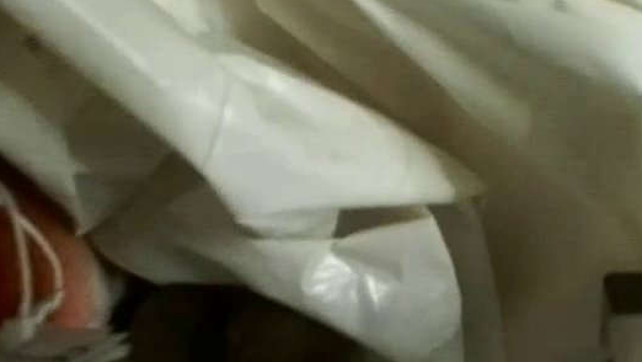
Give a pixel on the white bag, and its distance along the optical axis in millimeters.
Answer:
[538, 94], 136 millimeters

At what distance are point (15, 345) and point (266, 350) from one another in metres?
0.043

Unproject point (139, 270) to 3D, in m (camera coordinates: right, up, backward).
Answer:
(-0.032, -0.016, -0.174)

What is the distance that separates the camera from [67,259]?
17.0cm

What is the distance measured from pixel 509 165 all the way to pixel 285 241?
0.128ft

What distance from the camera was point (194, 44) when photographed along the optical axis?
5.25 inches

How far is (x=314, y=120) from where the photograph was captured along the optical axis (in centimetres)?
14.1

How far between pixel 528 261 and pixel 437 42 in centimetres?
4.4

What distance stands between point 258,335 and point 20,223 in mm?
46

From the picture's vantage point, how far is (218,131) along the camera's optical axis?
132 millimetres

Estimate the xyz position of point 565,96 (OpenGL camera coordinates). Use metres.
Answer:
(0.037, 0.013, -0.134)

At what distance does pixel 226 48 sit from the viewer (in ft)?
0.455

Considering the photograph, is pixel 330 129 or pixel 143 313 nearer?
pixel 330 129

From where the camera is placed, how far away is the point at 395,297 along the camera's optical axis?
0.160 meters

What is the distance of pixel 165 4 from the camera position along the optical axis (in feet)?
0.461

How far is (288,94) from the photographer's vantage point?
0.139 m

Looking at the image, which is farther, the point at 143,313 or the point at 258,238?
the point at 143,313

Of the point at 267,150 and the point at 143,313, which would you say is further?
the point at 143,313
